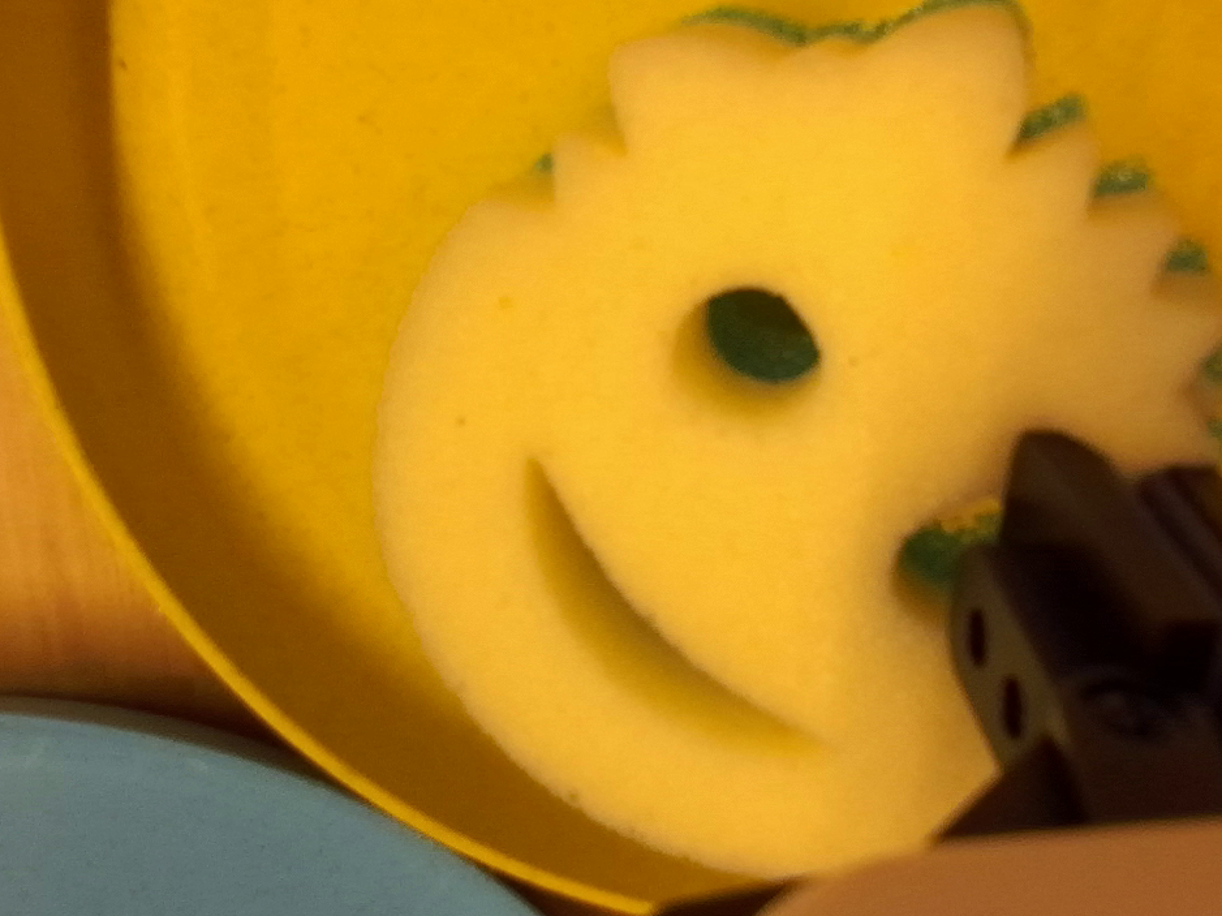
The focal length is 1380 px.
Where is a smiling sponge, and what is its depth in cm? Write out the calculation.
Pixel: (713, 494)
Edges: (498, 744), (1077, 119)
Span in the image = √((1077 − 498)² + (744 − 119)²) = 852 px
Physical span ≈ 9.4 cm
Distance = focal length × physical span ÷ span in the image = 1380 × 9.4 ÷ 852 = 15.2 cm
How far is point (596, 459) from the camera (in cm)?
15.6
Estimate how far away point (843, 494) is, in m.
0.15
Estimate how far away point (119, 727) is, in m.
0.20
